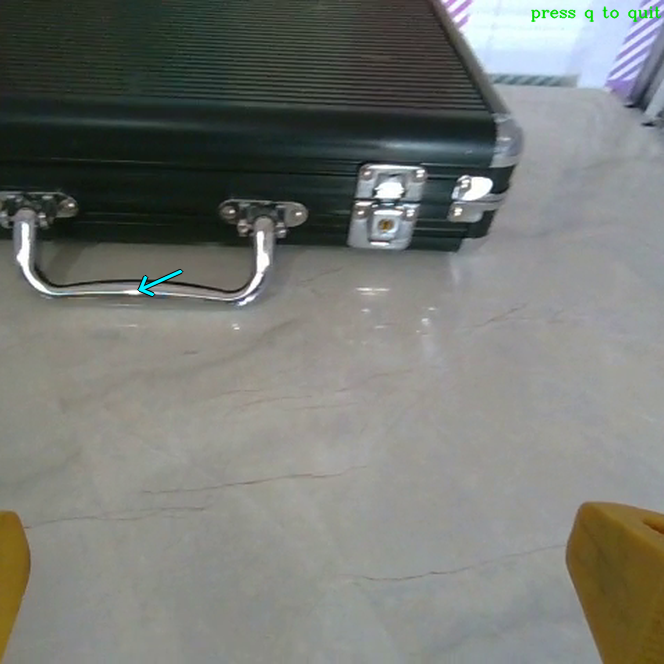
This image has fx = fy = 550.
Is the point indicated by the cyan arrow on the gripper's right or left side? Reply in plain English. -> Left.
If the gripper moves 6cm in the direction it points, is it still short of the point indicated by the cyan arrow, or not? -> yes
